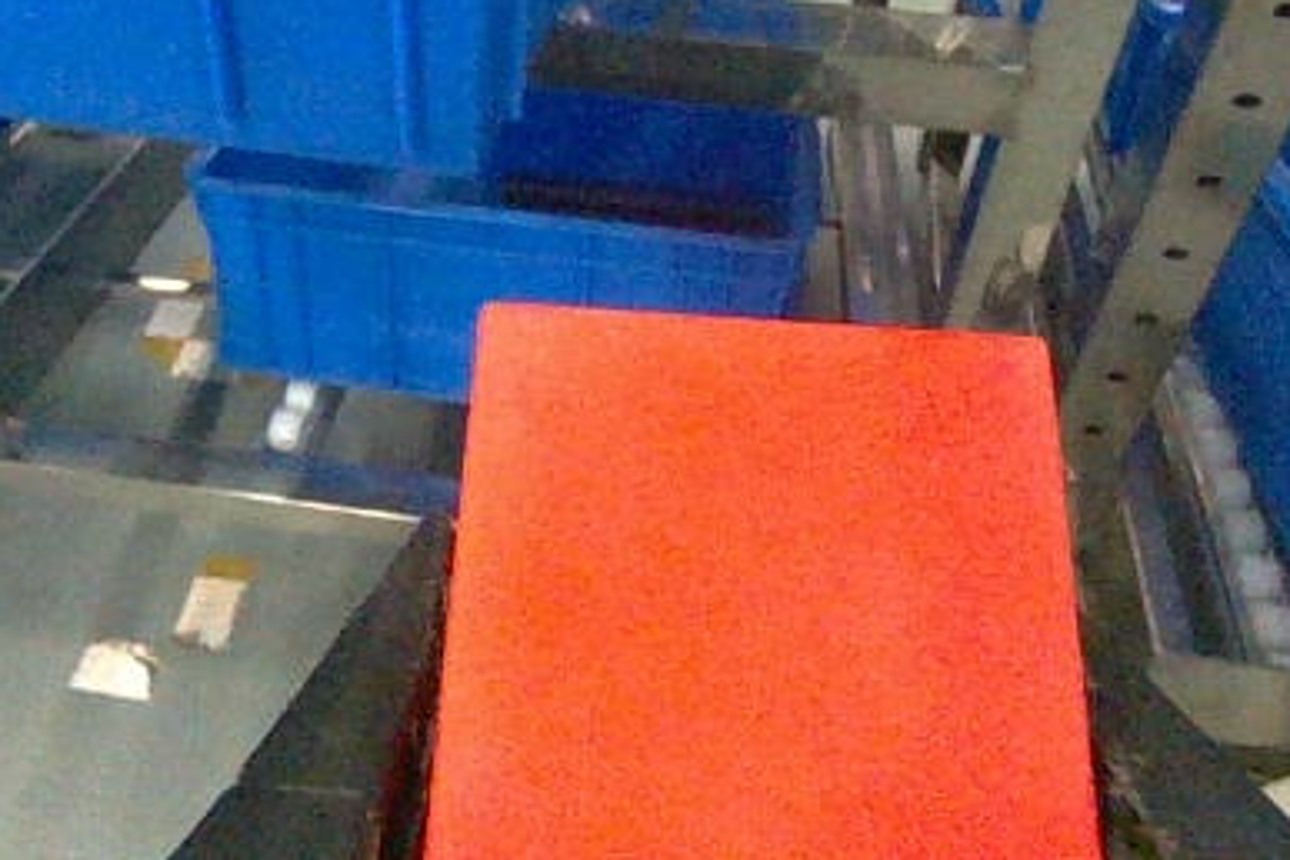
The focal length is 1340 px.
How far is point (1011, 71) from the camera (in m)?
0.59
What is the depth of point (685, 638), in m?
0.07
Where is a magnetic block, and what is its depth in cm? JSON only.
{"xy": [755, 598], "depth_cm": 7.5}
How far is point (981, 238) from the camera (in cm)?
66.8
